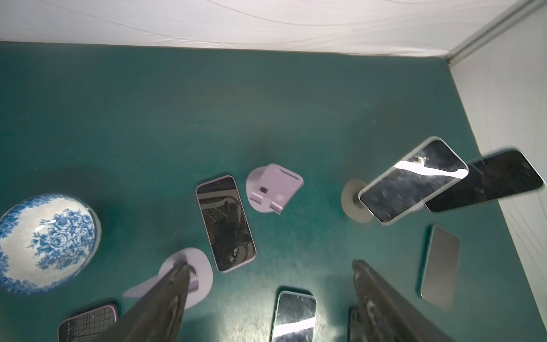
(1) To get to the blue-and-white bowl at pixel (50, 228), must the phone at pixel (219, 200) move right or left in the picture?
Solution: left
(2) Quick check: if the gripper pushes 92 mm straight ahead, do the fingertips stop short of the blue-and-white bowl at pixel (50, 228)? Write 1 for yes and 0 for no.
Solution: 1
